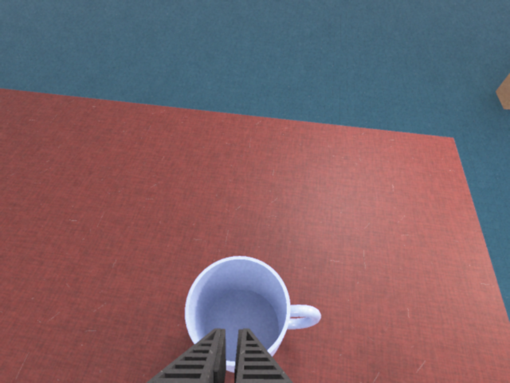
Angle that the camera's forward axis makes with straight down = 35°
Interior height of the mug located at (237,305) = 8.9 centimetres
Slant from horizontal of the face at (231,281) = 89°
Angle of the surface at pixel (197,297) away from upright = 1°
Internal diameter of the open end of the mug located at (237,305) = 8.6 centimetres
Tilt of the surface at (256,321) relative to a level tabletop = 0°
